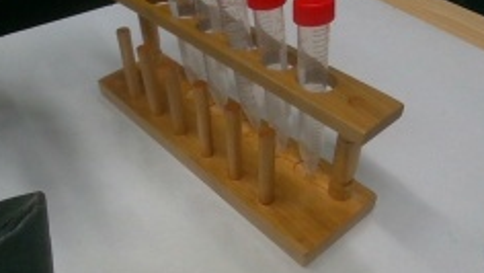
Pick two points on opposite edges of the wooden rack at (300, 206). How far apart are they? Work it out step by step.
Actual size ≈ 20.8 cm
Edge pixels: (122, 68), (373, 194)
Size in the image = sqrt((373 - 122)^2 + (194 - 68)^2) = 281 px
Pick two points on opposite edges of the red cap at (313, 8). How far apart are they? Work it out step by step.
Actual size ≈ 1.9 cm
Edge pixels: (294, 8), (333, 8)
Size in the image = 333 - 294 = 39 px
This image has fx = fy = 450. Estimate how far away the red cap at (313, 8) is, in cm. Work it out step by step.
Depth = focal length * actual size / size in the image = 450 * 1.9 / 39 = 21.9 cm
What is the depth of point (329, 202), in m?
0.279
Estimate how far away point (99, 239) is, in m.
0.286
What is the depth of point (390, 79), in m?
0.393
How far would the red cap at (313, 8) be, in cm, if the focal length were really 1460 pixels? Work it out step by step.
Depth = focal length * actual size / size in the image = 1460 * 1.9 / 39 = 71.1 cm
